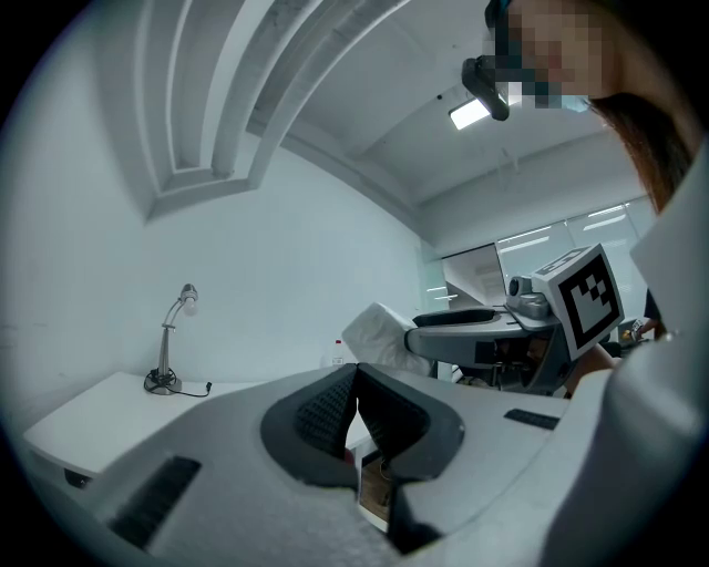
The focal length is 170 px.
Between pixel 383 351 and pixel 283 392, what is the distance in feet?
0.365

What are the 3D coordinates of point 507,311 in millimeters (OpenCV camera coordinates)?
(159, 30, 137)

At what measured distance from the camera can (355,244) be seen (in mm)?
1386

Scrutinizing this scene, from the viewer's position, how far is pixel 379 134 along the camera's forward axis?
5.390 feet

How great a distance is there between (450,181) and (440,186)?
0.642 ft

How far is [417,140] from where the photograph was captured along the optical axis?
179.2 cm

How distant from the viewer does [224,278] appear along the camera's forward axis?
2.334ft

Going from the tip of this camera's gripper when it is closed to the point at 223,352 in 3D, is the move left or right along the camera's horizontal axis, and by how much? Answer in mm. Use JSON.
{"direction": "left", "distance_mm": 637}

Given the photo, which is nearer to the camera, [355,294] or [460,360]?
[460,360]

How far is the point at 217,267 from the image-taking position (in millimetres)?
696

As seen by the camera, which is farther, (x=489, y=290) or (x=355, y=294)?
(x=489, y=290)

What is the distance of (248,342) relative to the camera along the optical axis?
2.405 feet

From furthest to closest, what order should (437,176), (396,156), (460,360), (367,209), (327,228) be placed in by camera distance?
(437,176)
(396,156)
(367,209)
(327,228)
(460,360)

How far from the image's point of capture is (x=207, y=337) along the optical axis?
0.611 metres

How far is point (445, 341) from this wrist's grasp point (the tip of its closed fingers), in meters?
0.065

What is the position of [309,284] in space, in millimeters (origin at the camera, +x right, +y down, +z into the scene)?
(-288, 9, 1033)

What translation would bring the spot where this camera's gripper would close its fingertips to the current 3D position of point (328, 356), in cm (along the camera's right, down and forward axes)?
(-18.1, 42.0, 91.0)

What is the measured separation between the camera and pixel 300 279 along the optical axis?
99.9cm

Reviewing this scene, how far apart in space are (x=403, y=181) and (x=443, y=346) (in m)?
3.039

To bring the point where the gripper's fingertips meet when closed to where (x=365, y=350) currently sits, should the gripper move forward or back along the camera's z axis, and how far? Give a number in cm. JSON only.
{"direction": "forward", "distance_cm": 5.5}

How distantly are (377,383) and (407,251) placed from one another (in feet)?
6.687

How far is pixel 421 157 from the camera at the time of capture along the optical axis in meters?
2.047

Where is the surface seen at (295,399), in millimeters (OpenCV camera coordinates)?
(-26, 50, 61)

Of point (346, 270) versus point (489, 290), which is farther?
point (489, 290)

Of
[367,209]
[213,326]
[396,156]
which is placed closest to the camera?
[213,326]

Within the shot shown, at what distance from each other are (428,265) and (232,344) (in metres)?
2.373

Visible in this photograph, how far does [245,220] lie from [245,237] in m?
0.105
